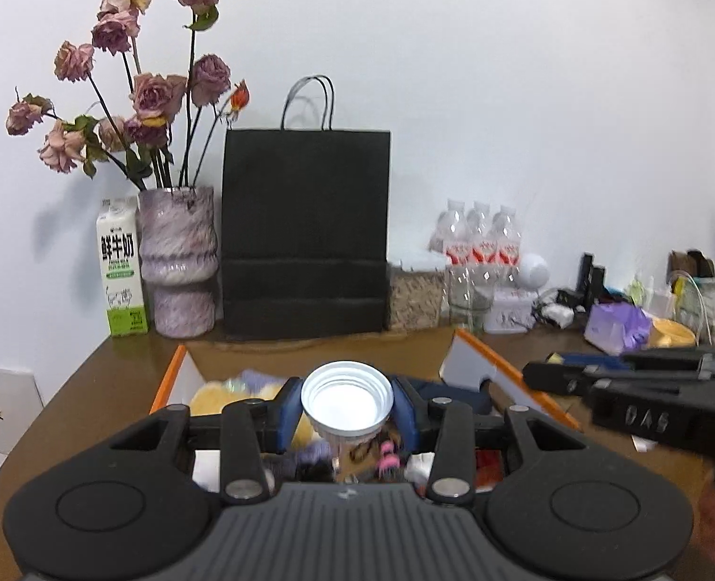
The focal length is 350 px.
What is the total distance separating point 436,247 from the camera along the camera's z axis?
0.669 meters

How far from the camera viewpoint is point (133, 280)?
506 mm

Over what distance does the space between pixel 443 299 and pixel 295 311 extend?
25.5 centimetres

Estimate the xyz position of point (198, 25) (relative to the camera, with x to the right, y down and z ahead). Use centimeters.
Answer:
(-18.0, -30.8, 29.1)

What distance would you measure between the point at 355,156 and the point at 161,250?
1.070 ft

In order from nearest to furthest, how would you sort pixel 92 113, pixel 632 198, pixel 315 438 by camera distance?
pixel 315 438 < pixel 92 113 < pixel 632 198

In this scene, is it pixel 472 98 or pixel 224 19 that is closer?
pixel 224 19

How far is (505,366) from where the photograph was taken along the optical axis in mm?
338

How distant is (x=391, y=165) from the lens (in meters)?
0.632

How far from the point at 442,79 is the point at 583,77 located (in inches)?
16.90

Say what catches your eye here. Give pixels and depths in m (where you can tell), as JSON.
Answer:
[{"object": "black paper bag", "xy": [306, 237], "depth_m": 0.530}, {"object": "white screw cap", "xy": [346, 400], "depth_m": 0.123}, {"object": "dark blue pouch", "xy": [451, 393]}, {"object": "open cardboard box", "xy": [502, 365], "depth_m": 0.341}, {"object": "milk carton", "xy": [120, 268], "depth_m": 0.492}]

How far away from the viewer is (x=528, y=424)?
8.7 centimetres

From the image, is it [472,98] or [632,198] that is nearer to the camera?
[472,98]

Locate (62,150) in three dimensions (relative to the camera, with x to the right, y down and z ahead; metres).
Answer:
(-0.384, -0.188, 0.314)

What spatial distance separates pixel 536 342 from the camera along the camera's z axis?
57.1 centimetres

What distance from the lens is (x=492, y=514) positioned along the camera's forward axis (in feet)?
0.162

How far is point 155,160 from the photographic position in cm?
42.9

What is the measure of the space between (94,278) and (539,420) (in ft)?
2.498
